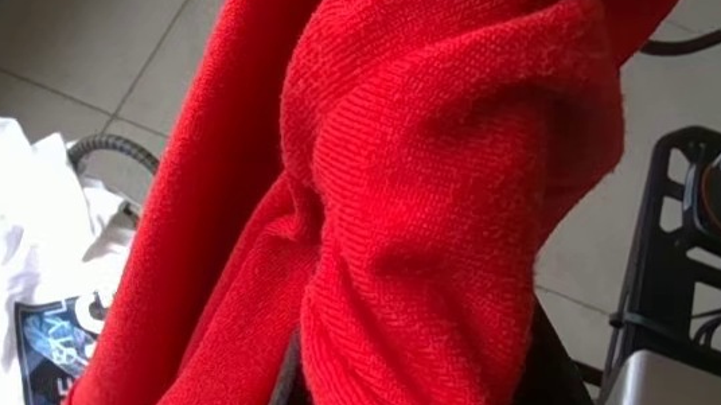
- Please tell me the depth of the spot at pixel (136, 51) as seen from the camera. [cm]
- 125.1 cm
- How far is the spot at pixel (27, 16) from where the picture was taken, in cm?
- 124.4 cm
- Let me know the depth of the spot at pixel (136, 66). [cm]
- 123.9 cm
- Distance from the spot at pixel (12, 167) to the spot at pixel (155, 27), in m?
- 0.630 m
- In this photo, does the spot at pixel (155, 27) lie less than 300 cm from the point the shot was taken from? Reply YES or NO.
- YES
